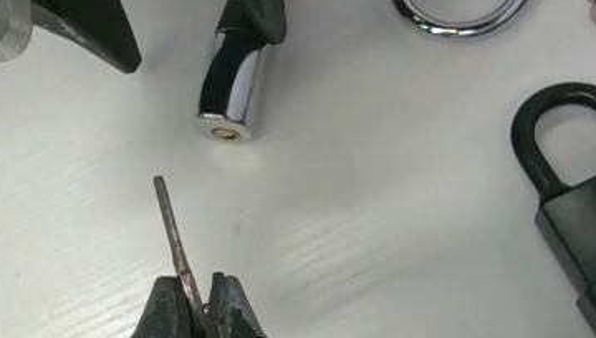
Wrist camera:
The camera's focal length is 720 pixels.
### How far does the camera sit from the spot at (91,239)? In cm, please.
I'd estimate 28.6 cm.

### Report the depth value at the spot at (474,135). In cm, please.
Maybe 28.1 cm.

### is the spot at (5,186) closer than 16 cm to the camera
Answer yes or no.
no

